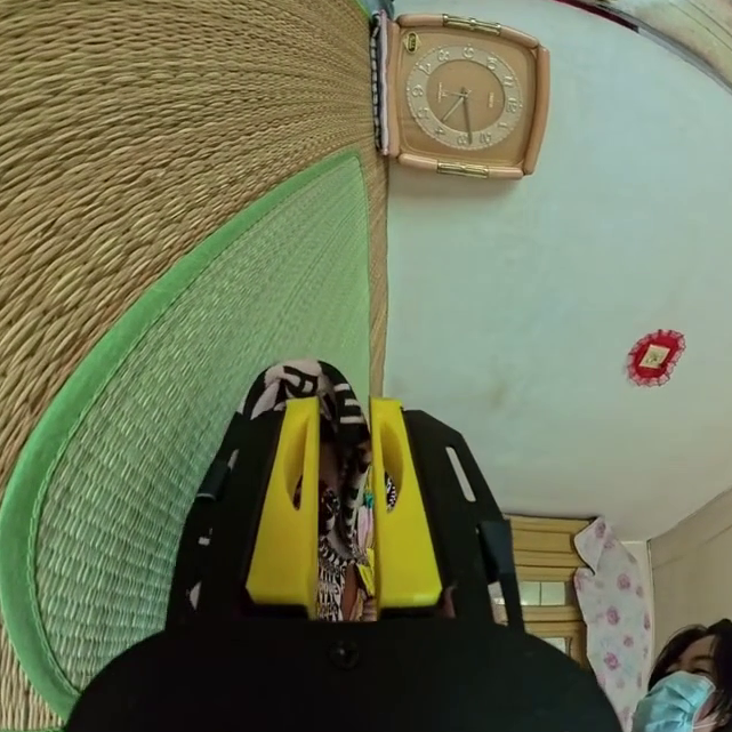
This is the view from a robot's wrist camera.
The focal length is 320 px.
Q: Determine whether the spot at pixel (x=485, y=234) is positioned at a distance of less than 200 cm from the camera.
A: yes
Q: the depth at the spot at pixel (x=391, y=359)?
A: 128.0 cm
Q: So how far away from us is the spot at pixel (x=70, y=452) in this picture?
A: 7.8 cm
